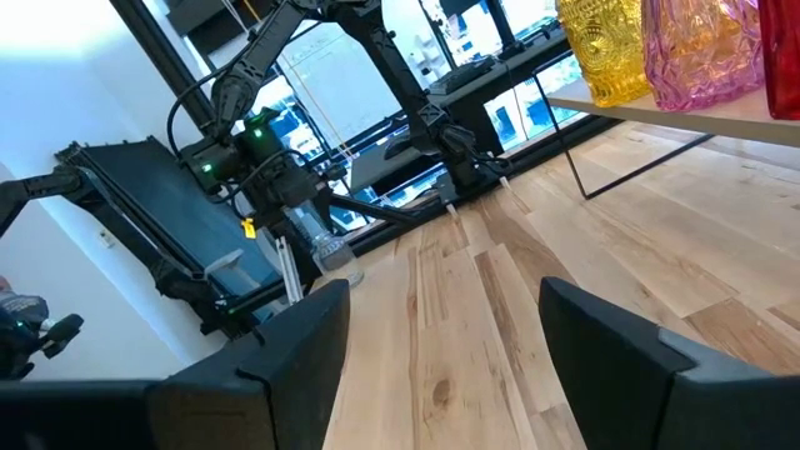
In gripper coordinates, the offset from the fingertips to the pink vase @ [704, 58] is 15.5 cm to the right, 6.5 cm up and 14.9 cm forward.
In gripper coordinates, the offset from the fingertips to the red vase @ [779, 39] is 14.4 cm to the right, 7.0 cm up and 8.9 cm forward.
In gripper coordinates, the offset from the fingertips to the amber-yellow vase @ [601, 23] is 13.8 cm to the right, 9.3 cm up and 25.0 cm forward.
